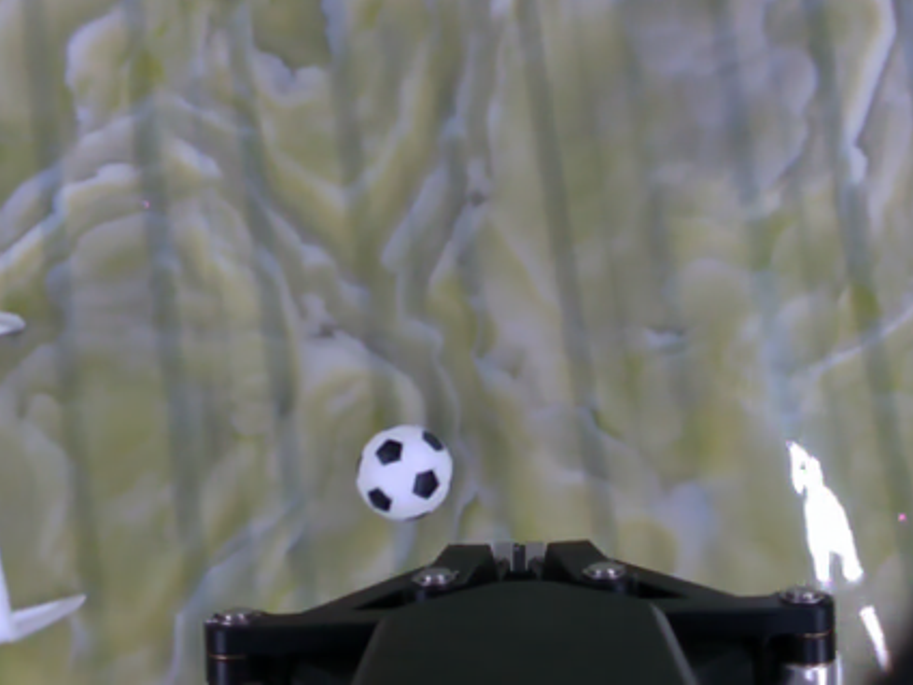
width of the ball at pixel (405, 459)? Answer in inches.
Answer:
Close to 1.3 inches.
